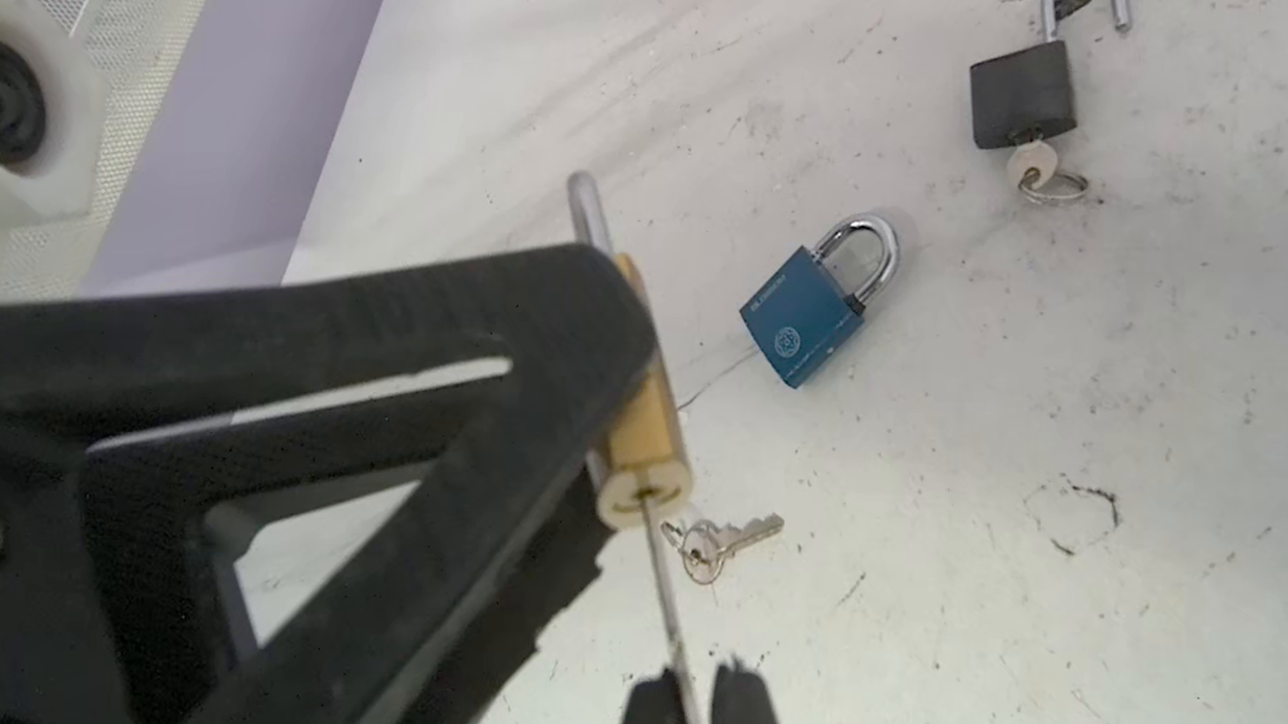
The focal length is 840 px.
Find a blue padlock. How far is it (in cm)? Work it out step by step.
Position in the image: (800, 316)
Edges: (791, 256), (860, 325)
Size in the image = √((860 - 791)² + (325 - 256)²) = 98 px
Real size ≈ 3.6 cm
Depth = focal length · real size / size in the image = 840 · 3.6 / 98 = 30.9 cm
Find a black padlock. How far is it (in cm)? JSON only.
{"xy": [1025, 109], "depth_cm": 27.9}
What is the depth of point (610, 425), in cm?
8.9
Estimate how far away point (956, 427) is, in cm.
26.7
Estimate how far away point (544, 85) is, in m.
0.48
